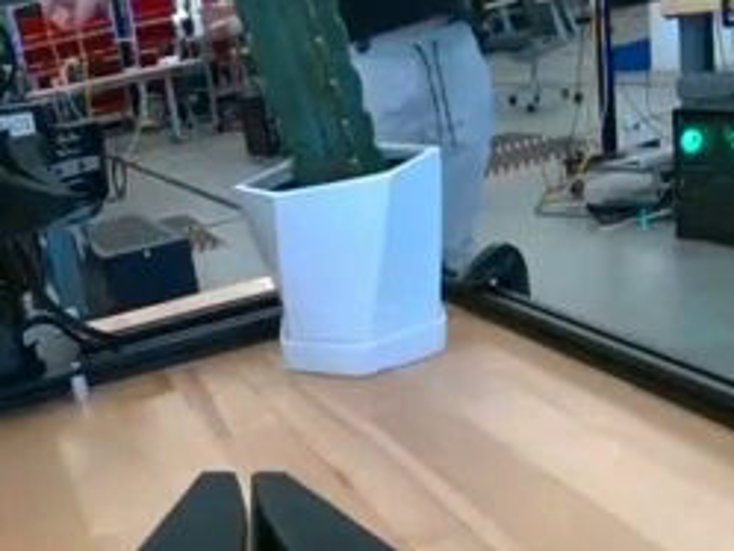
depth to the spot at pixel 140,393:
68.5cm
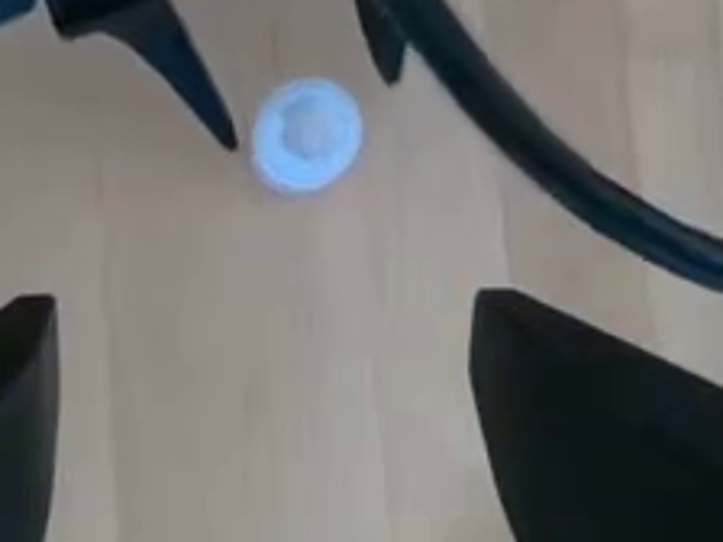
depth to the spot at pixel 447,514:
37.6cm
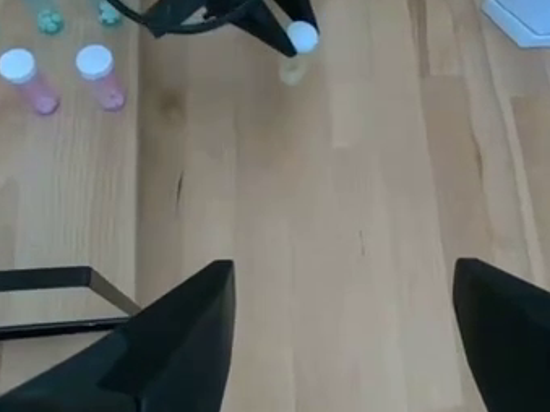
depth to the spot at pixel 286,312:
45.3cm
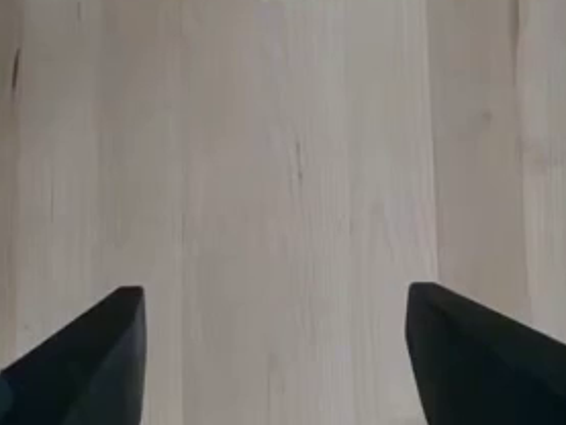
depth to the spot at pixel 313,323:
36.7cm
